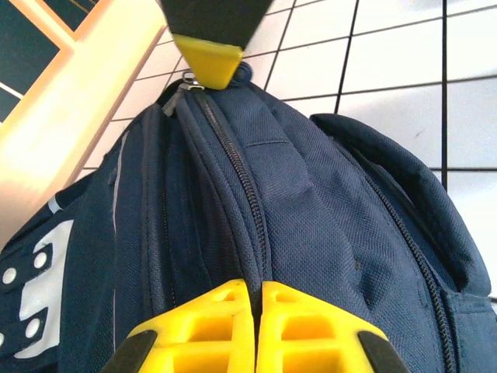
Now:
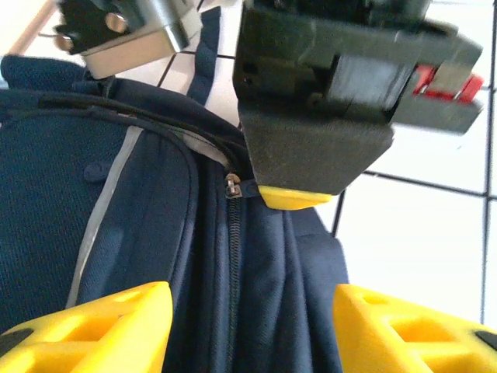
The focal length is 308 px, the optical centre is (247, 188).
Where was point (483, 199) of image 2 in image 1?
[441, 172]
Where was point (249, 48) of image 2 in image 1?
moved
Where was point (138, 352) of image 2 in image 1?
on the gripper
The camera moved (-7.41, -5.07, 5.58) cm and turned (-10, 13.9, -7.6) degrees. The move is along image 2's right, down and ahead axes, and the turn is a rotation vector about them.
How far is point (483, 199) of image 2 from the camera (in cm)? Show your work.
In image 1: (441, 172)
Lens distortion: small
Without the rotation = (441, 172) rotated by (10, -13.9, 7.6) degrees = (355, 141)
Shift in x = 355 − 483 = -128 px
Pixels from centre = 355 − 247 = 108 px
Depth = (focal length × move right − pixels from centre × move ahead) / shift = (308 × (-7.41) − 108 × 5.58) / (-128) = (-2282.28 − 602.64) / (-128) = -2884.92 / (-128) = 22.5 cm
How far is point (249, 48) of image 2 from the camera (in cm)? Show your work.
In image 1: it moved, so can't triangulate
Estimated depth ≈ 7.3 cm
